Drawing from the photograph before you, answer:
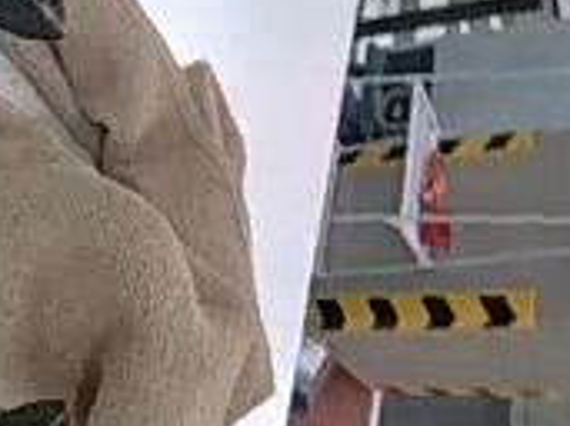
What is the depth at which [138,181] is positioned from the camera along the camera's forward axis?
40.2 cm

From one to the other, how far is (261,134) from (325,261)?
192.4 centimetres

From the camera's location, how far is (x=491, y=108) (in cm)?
252.3

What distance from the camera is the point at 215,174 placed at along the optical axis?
0.411 m

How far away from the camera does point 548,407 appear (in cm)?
691.4

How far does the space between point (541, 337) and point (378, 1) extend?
1.948 meters

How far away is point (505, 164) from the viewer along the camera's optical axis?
96.97 inches

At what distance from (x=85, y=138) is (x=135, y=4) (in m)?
0.076

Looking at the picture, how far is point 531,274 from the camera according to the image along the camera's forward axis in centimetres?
219.3

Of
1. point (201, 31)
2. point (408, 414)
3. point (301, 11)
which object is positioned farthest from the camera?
point (408, 414)

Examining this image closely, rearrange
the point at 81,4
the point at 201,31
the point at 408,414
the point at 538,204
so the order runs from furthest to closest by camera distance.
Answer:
the point at 408,414
the point at 538,204
the point at 201,31
the point at 81,4

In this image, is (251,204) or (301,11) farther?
(301,11)

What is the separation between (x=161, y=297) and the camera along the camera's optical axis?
0.310m

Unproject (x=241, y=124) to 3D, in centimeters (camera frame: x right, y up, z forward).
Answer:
(-3.4, 7.3, 60.5)

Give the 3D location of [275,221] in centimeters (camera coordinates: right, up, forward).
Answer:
(-0.7, -0.7, 64.1)

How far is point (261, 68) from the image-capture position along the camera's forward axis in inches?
25.38

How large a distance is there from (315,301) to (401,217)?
536 mm

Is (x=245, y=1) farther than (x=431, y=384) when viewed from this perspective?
No

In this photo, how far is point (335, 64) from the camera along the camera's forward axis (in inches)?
31.03

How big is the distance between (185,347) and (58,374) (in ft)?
0.171

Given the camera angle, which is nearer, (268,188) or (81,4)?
(81,4)

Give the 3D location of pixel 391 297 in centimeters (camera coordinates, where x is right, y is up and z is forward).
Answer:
(35.5, -28.0, 236.6)

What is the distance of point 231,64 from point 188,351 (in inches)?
13.14
